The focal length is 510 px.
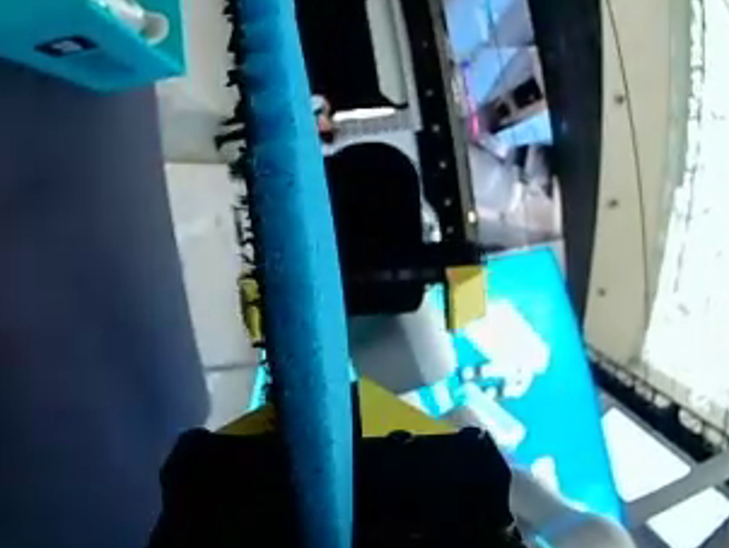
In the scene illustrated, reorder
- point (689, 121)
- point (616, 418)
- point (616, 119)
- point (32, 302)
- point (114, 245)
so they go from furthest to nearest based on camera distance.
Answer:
point (616, 119), point (689, 121), point (616, 418), point (114, 245), point (32, 302)

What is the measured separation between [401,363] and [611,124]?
5728 mm

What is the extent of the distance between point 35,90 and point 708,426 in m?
5.67

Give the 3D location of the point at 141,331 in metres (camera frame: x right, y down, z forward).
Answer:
(-0.341, 0.099, 0.736)

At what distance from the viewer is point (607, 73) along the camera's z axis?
197.01 inches

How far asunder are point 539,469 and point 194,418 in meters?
1.07

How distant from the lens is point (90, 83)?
569mm

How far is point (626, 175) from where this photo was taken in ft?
17.44

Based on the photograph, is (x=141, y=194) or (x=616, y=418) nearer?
(x=141, y=194)

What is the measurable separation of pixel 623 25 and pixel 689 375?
3.90m

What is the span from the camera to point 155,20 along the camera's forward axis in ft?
1.85

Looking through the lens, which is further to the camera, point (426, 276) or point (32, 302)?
point (32, 302)

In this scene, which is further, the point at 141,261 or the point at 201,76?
the point at 201,76

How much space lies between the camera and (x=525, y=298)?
1654 mm

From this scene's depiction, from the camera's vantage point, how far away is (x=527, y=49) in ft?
21.54

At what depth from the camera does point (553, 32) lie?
594.6 centimetres

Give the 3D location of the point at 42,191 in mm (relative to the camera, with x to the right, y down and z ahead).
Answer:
(-350, -77, 473)

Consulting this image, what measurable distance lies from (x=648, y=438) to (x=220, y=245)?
4123 mm

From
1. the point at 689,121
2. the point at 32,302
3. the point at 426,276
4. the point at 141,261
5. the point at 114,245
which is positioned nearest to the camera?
the point at 426,276

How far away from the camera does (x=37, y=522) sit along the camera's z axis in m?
0.36

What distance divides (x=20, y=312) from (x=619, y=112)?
6.00 meters

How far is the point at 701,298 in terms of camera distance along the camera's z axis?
4.58m

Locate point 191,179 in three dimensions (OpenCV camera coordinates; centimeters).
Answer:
(-147.9, -77.9, 415.0)
